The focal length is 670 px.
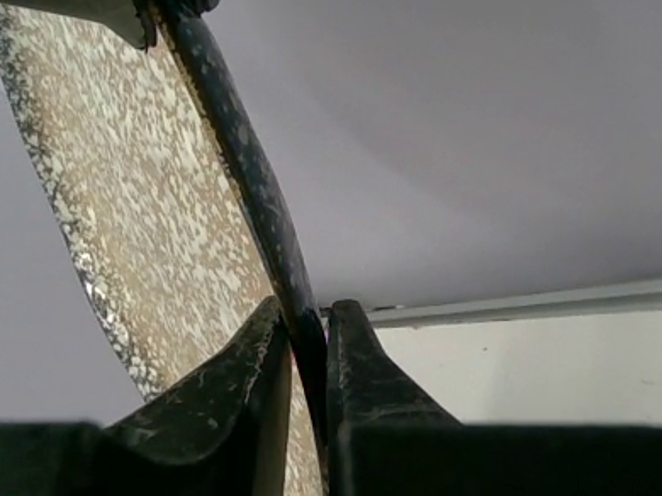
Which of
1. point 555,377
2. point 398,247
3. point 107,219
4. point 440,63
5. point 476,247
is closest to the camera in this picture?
point 107,219

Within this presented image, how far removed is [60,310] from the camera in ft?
2.100

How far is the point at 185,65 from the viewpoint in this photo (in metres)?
0.120

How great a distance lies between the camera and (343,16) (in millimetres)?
400

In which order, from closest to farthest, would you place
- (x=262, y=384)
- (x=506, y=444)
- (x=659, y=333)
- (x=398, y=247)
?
(x=506, y=444)
(x=262, y=384)
(x=659, y=333)
(x=398, y=247)

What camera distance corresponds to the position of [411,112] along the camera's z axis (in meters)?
0.452

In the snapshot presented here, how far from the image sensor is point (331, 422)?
8.3 cm

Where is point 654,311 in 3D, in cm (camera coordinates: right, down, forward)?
(22.3, 4.4, 45.5)

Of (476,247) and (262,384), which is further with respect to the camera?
(476,247)

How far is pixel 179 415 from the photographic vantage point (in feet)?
0.271

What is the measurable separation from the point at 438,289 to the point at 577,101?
298mm

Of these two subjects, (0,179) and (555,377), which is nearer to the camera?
(555,377)

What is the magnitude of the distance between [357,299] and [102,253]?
0.525 m

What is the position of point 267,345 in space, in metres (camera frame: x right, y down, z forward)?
(-0.011, 0.016, 0.111)

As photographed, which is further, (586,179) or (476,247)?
(476,247)

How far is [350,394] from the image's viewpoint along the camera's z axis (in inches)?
3.51

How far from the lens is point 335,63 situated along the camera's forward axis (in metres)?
0.438

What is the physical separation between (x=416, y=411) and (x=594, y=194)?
0.412 meters

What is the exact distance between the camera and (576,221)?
19.19 inches

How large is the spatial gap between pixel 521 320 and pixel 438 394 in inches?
3.74

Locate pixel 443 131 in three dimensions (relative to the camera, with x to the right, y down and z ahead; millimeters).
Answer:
(78, -80, 456)

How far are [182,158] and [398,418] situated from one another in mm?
115

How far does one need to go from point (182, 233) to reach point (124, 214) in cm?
3.4
